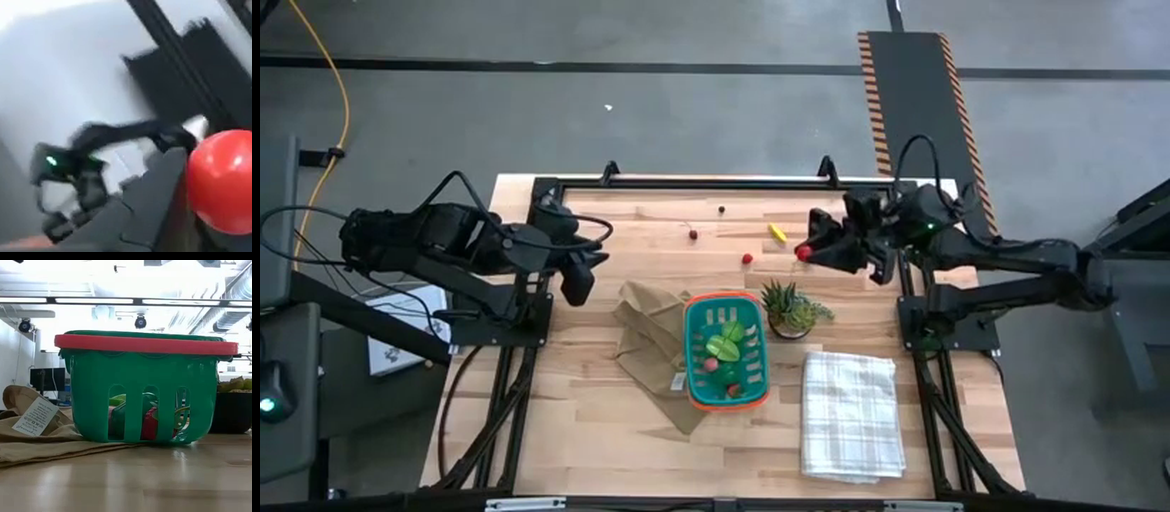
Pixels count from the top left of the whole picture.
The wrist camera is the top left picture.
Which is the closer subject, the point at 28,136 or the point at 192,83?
the point at 192,83

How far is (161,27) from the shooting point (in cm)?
75.0

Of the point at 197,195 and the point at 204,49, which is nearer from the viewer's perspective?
the point at 197,195

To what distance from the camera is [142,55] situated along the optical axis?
136.99 inches

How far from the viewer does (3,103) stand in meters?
3.397

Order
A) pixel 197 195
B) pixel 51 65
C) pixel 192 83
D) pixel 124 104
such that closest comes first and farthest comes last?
pixel 197 195 → pixel 192 83 → pixel 51 65 → pixel 124 104

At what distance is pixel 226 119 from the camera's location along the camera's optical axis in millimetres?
727

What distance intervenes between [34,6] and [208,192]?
3.485 m

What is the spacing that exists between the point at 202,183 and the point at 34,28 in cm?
334.0

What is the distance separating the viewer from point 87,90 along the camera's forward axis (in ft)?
10.820

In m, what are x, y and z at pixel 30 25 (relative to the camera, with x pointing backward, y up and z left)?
(-3.263, 0.780, 0.719)

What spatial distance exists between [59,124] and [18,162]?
477mm

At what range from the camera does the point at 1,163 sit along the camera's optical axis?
3.456 meters

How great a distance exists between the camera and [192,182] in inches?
3.84

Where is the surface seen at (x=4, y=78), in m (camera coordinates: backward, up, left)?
(-3.364, 0.380, 0.926)

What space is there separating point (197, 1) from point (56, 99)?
5.290 feet

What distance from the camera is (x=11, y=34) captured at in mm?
3301
